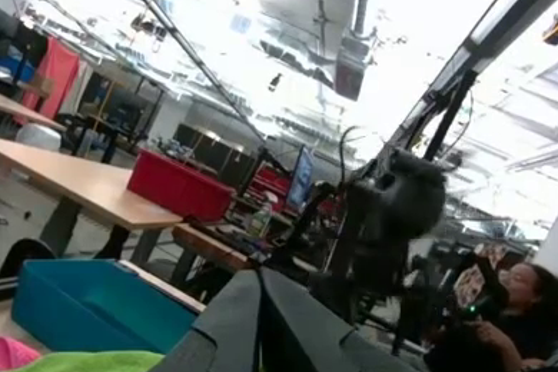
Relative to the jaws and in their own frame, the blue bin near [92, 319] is 6 in to the left, 9 in down and 14 in forward.
